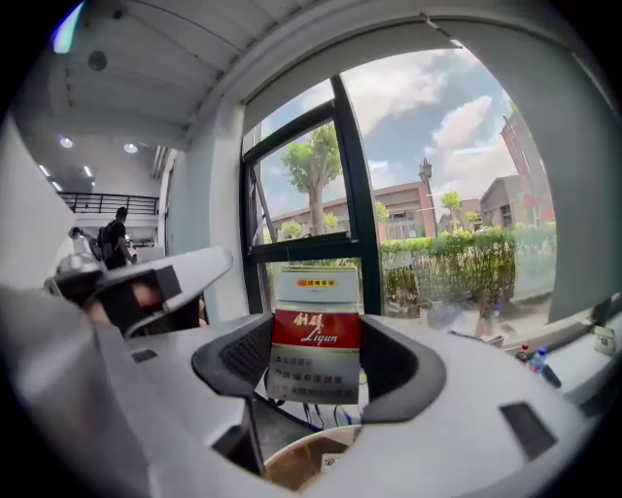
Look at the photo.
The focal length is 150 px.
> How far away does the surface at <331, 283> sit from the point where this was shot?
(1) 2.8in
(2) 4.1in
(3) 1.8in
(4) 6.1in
(2)
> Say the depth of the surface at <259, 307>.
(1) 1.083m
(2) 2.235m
(1)
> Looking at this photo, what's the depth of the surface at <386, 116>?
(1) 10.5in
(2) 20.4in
(2)
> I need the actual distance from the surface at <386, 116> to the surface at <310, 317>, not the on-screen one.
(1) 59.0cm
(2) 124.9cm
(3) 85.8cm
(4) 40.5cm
(3)
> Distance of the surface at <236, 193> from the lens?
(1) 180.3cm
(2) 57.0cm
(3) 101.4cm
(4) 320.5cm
(3)
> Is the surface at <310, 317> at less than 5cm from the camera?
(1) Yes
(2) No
(2)
